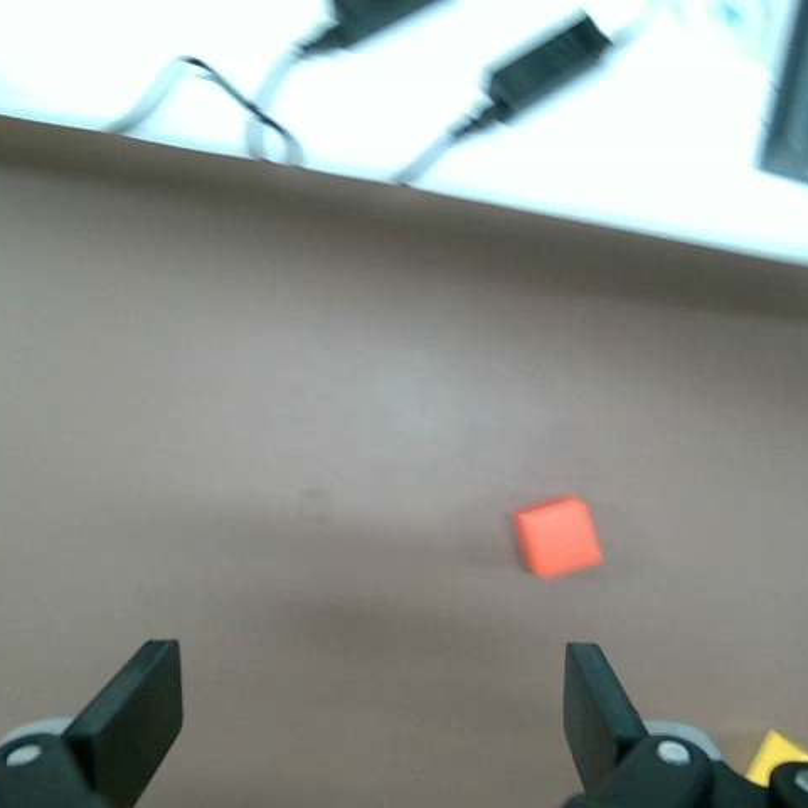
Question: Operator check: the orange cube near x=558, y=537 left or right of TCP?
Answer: right

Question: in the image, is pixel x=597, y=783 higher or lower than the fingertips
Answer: lower

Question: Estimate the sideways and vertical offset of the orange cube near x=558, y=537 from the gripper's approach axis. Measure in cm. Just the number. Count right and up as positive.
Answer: (11.9, -6.4)

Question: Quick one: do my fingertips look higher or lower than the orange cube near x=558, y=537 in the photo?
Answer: lower

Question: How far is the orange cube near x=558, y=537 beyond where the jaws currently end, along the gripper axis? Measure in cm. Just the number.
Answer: 33.2

